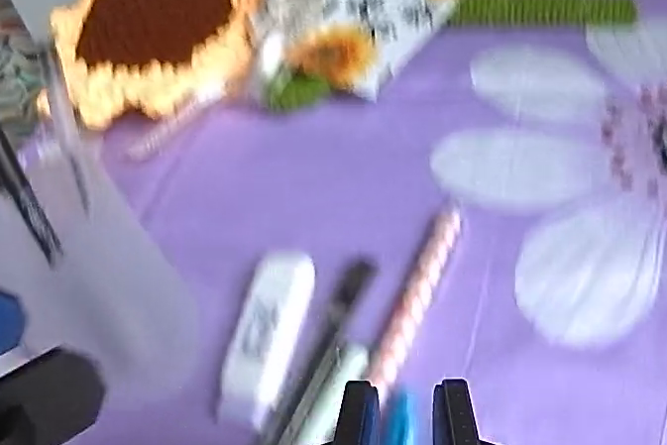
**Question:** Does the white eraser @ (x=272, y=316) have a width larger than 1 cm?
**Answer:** yes

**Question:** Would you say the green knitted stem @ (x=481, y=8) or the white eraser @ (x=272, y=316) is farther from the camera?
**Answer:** green knitted stem

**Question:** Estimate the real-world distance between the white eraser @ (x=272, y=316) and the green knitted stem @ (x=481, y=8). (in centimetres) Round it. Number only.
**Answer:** 23

